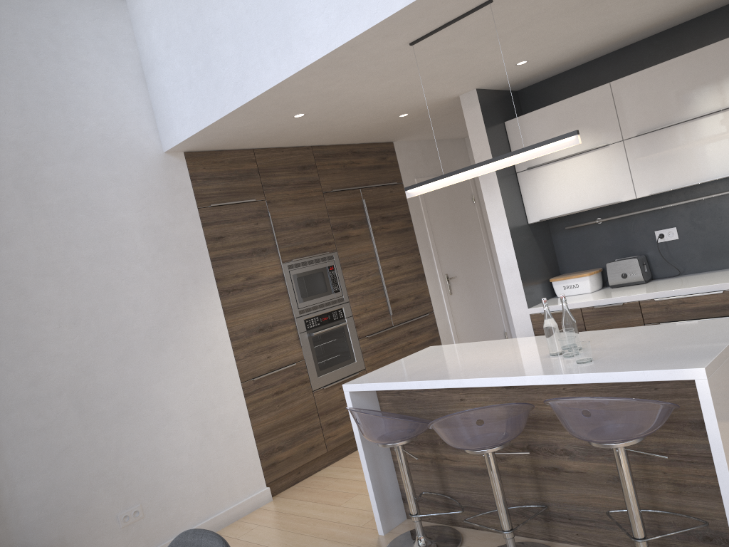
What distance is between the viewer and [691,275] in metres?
4.30

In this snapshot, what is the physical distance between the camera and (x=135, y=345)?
390 centimetres

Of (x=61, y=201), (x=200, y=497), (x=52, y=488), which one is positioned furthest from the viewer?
(x=200, y=497)

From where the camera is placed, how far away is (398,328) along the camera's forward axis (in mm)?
5608

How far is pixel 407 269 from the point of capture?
5.82 metres

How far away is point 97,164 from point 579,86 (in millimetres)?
3412

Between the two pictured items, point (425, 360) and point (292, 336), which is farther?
point (292, 336)

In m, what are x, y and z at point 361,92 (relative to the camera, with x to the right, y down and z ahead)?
(-0.02, -1.13, 3.93)

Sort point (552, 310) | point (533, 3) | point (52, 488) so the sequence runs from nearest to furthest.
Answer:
point (533, 3) → point (52, 488) → point (552, 310)

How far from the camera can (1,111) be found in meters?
3.57

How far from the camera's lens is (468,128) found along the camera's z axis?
15.4ft

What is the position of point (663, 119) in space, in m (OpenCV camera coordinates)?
(1.91, -0.98, 4.03)

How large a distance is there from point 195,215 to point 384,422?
216 centimetres

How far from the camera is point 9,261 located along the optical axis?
3476 millimetres

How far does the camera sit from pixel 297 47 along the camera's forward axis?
3.21 metres

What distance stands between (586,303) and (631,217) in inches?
31.4

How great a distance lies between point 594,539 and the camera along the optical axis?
2.79m

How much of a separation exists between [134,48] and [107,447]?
257 centimetres

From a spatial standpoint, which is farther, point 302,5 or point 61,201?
point 61,201

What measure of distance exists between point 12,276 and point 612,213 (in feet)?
13.1

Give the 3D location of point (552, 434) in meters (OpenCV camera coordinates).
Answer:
(0.84, 0.73, 2.84)

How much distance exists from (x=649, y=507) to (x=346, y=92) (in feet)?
8.97

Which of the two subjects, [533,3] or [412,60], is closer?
[533,3]
